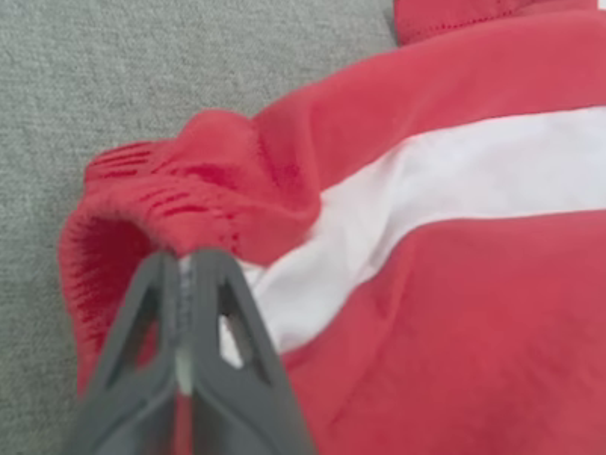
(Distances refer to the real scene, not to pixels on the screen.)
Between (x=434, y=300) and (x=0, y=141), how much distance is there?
9.9cm

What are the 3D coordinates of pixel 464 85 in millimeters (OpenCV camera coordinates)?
(39, -35, 189)

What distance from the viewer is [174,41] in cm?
20.3

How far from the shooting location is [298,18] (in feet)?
0.805

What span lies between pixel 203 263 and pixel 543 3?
210 millimetres

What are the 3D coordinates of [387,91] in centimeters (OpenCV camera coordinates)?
(1.8, -3.0, 16.9)

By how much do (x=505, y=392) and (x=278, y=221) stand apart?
0.217 ft

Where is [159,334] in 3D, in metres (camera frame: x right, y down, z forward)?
(-0.017, 0.013, 0.086)

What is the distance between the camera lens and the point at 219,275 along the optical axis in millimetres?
95

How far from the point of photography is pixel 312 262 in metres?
0.138

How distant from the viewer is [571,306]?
17.3cm

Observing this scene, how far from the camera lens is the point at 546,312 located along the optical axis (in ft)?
0.558

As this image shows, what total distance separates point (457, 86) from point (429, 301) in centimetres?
5.8

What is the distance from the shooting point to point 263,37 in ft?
0.748

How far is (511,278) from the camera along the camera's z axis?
0.170 meters

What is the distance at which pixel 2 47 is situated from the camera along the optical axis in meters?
0.164
